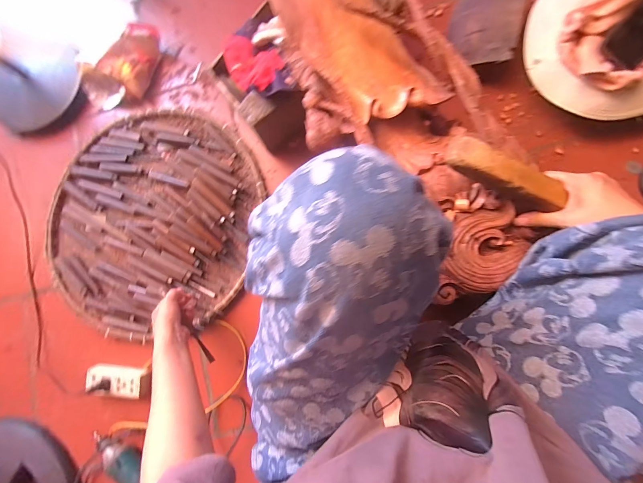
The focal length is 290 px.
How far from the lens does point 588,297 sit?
0.23 meters

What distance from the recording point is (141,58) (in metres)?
0.68

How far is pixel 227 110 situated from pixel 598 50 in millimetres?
742

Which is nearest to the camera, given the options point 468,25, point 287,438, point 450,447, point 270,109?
point 450,447

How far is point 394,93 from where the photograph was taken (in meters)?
0.41

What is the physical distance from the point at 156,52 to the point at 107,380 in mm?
757

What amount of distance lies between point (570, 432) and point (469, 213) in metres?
0.25

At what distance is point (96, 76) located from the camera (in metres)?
0.67

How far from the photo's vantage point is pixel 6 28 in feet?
2.17

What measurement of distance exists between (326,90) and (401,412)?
0.42 m

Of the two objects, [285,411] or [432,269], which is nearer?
[432,269]

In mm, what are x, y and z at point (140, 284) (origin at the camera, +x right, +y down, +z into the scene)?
(-410, 98, 648)

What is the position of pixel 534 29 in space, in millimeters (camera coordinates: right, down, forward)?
(410, -408, 552)

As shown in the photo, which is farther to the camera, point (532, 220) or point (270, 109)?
point (270, 109)

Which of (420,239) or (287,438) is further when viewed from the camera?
(287,438)

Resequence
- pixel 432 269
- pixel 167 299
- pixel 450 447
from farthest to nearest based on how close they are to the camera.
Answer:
1. pixel 167 299
2. pixel 450 447
3. pixel 432 269

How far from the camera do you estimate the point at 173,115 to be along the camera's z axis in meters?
0.69

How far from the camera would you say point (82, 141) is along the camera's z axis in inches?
27.39

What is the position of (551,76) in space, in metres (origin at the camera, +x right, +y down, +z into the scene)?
(0.445, -0.318, 0.553)

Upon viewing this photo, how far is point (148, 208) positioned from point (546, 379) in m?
0.75

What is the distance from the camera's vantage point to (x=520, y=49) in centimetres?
56.1

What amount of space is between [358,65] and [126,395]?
765 millimetres

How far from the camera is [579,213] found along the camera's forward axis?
1.123 feet
